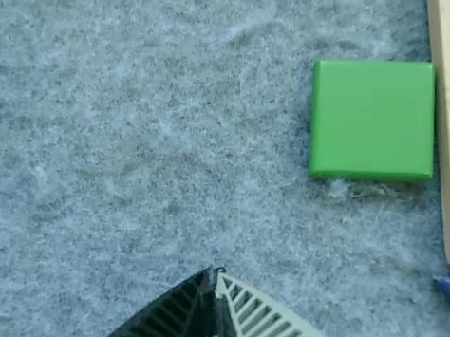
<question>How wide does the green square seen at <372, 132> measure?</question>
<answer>3.4cm</answer>
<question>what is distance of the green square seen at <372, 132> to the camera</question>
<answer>12.3cm</answer>
